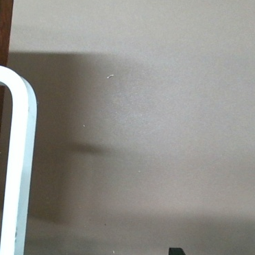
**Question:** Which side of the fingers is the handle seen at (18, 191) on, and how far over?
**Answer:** Left by 3.0 centimetres

